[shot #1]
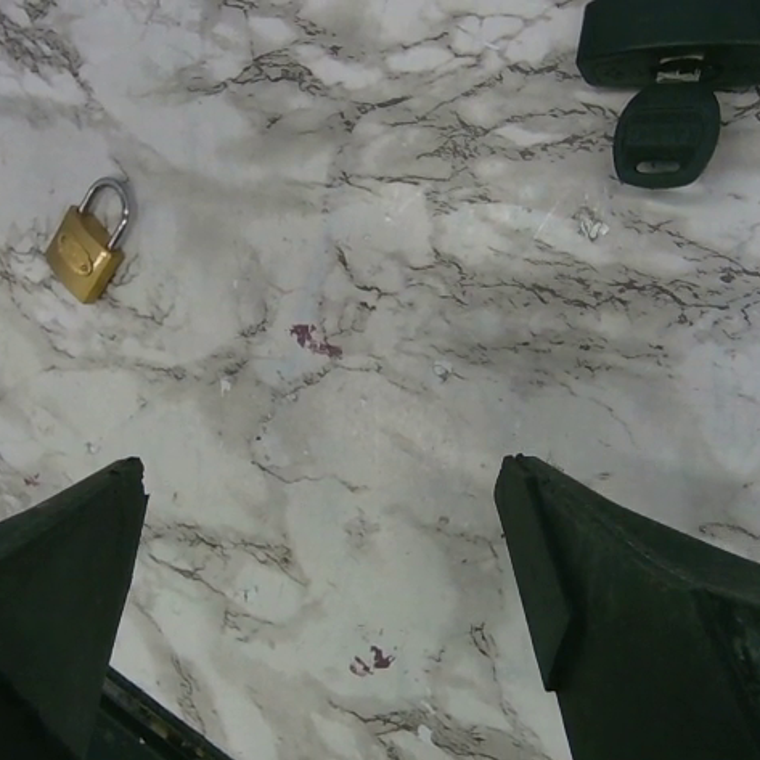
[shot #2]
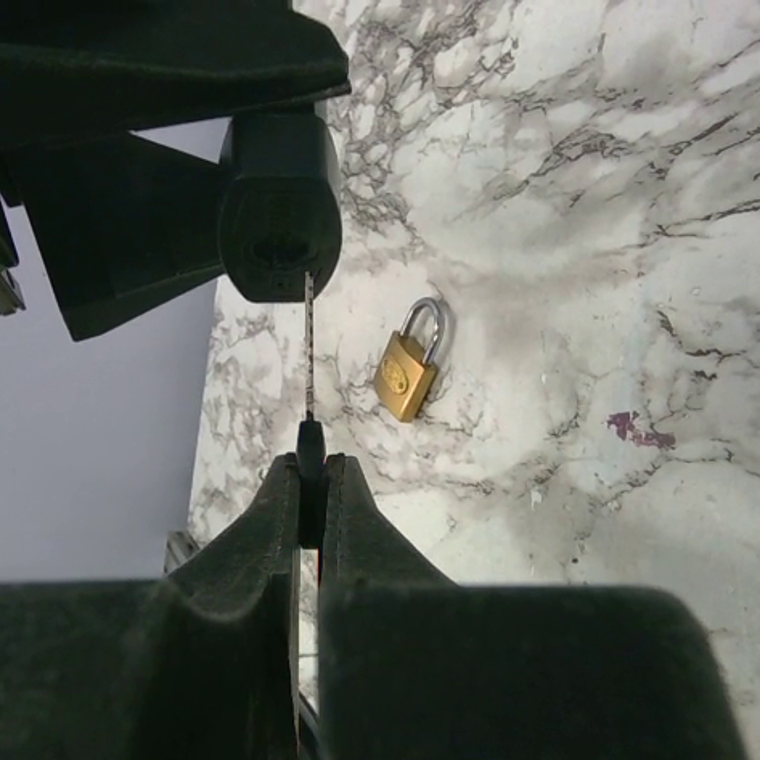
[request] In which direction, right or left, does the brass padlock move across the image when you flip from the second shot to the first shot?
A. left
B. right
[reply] A.
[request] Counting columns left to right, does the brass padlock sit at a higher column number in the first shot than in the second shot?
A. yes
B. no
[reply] B.
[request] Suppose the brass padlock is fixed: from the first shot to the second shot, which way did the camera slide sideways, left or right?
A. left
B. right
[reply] A.
